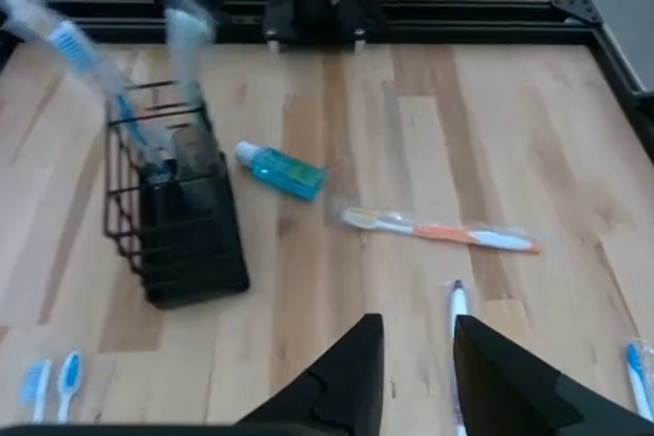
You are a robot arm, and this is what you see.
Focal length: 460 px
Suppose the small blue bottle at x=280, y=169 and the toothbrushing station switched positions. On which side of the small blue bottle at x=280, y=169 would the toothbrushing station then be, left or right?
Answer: right
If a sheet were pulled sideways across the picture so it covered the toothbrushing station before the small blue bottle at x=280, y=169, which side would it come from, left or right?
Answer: left
